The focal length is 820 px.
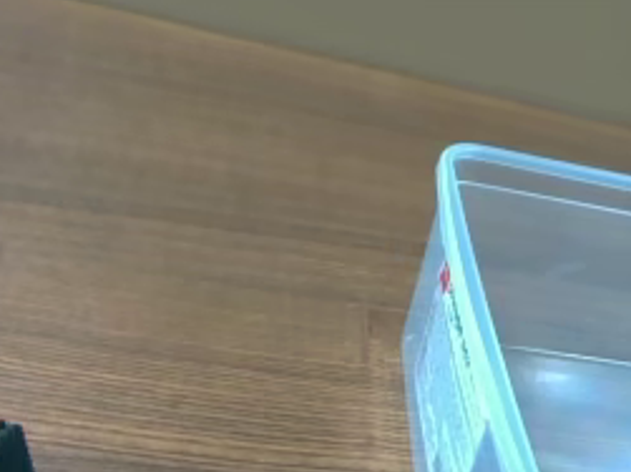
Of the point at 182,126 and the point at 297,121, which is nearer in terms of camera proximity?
the point at 182,126

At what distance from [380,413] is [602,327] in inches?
4.72

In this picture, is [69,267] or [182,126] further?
[182,126]

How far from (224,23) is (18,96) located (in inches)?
7.05

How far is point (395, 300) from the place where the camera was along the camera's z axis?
1.297ft

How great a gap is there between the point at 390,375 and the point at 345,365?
0.78 inches

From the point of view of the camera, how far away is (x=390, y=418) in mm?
334

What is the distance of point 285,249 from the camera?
0.408m

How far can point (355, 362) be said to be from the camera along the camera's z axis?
356 millimetres

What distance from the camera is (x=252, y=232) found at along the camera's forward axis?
0.414 metres

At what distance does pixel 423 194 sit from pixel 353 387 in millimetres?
168

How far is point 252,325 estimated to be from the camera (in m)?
0.361

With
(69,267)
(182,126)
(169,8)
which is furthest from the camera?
(169,8)

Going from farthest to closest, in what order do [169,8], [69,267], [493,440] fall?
[169,8] → [69,267] → [493,440]

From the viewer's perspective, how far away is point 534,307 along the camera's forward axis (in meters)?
0.372

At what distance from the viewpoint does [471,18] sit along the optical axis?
23.27 inches

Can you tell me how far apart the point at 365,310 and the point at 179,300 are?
84 mm

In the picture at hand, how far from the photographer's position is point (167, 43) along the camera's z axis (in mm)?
563

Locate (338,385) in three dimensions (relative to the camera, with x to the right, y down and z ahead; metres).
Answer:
(0.010, 0.061, 0.344)

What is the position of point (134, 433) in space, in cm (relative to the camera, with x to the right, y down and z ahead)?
(-6.2, 6.9, 30.5)

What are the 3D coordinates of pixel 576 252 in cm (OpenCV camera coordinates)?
(11.7, 0.8, 35.4)
